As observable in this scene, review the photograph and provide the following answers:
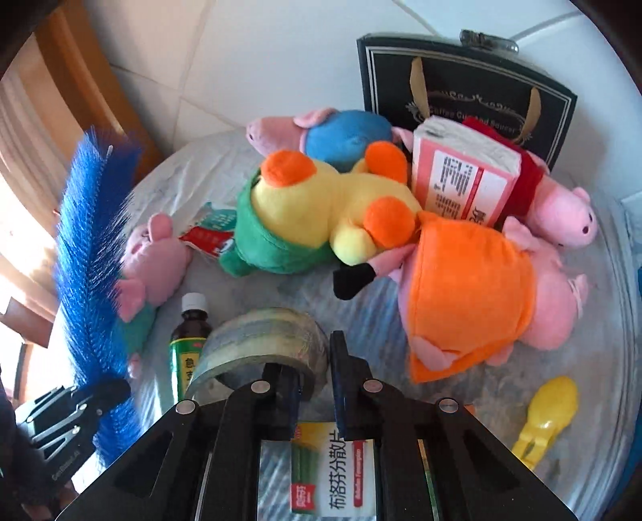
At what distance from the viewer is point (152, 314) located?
0.219 meters

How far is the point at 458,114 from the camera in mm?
213

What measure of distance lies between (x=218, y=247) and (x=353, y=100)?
349mm

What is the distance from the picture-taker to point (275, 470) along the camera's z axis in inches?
5.90

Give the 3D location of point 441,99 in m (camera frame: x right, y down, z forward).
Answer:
(0.146, -0.204, 0.208)

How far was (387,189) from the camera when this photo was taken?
0.170m

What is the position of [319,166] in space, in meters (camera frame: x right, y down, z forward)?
(0.002, -0.084, 0.182)

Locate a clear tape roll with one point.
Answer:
(261,345)

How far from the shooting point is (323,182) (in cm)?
17.6

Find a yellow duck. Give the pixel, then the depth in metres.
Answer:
(329,209), 0.178 metres

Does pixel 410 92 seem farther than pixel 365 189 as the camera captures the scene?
Yes

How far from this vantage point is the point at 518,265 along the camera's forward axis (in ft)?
0.395

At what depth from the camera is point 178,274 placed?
231mm

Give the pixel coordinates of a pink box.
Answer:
[462,180]

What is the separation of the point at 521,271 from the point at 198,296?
0.240 m

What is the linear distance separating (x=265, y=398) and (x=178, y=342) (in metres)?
0.121

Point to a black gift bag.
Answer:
(470, 80)

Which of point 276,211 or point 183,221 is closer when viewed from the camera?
point 276,211

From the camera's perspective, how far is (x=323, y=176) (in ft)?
0.583

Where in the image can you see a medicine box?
(337,473)

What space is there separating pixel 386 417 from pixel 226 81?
22.69 inches

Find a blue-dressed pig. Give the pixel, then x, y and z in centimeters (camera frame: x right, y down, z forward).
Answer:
(341, 132), at (2.5, -14.3, 22.2)

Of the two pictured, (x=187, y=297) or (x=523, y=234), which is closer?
(x=523, y=234)
